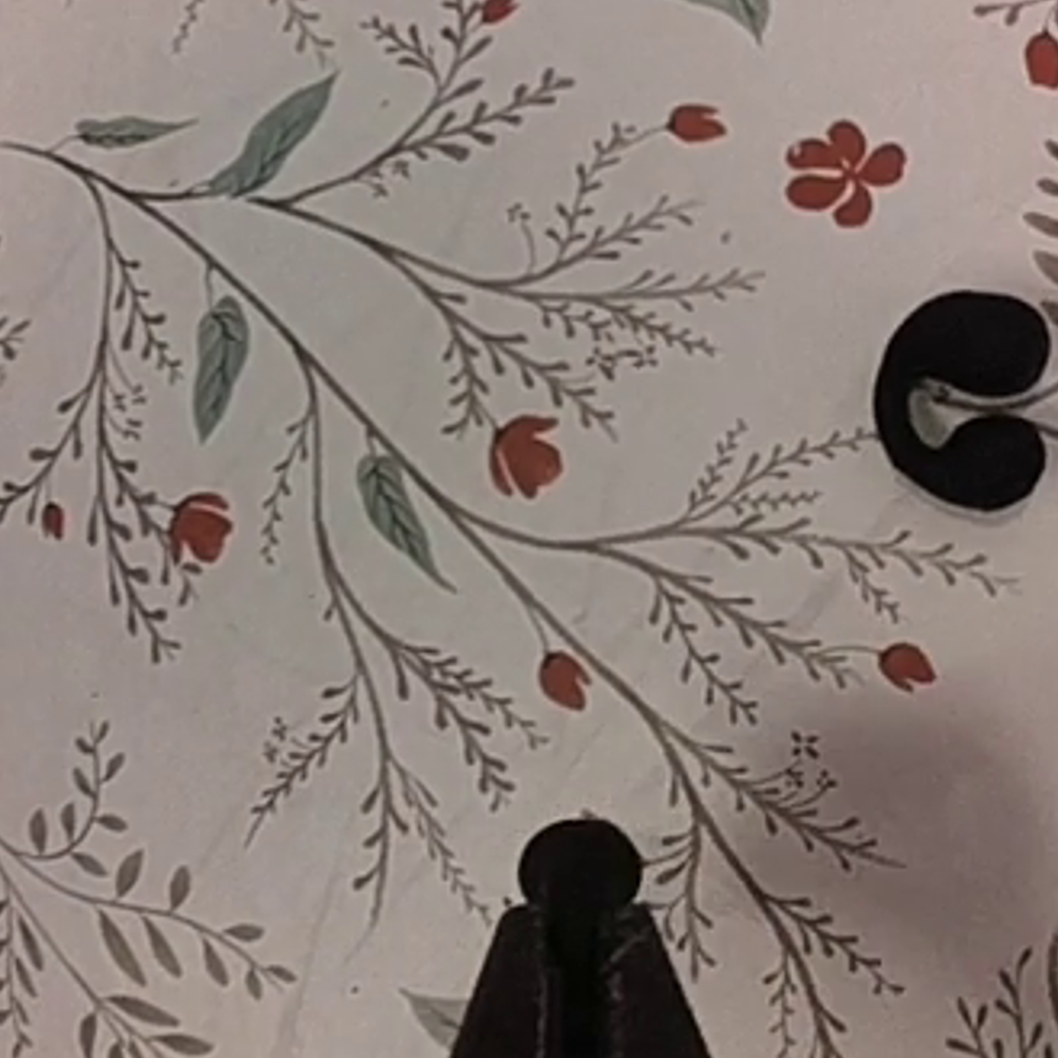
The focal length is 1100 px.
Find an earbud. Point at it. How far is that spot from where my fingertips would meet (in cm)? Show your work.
Where the fingertips would meet: pixel (578, 945), depth: about 9.3 cm
Earbud: pixel (969, 342), depth: about 13.1 cm
Ahead = object depth - fingertip depth = 13.1 - 9.3 = 3.8 cm
Right of the fingertips: about 4.9 cm
Down from the fingertips: about -5.8 cm
Distance = sqrt(ahead^2 + right^2 + down^2) = sqrt(3.8^2 + 4.9^2 + (-5.8)^2) = 8.5 cm
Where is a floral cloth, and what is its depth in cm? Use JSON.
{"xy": [297, 143], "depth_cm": 17.8}
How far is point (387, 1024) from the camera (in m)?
0.132
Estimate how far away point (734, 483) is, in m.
0.142
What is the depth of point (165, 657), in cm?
15.7
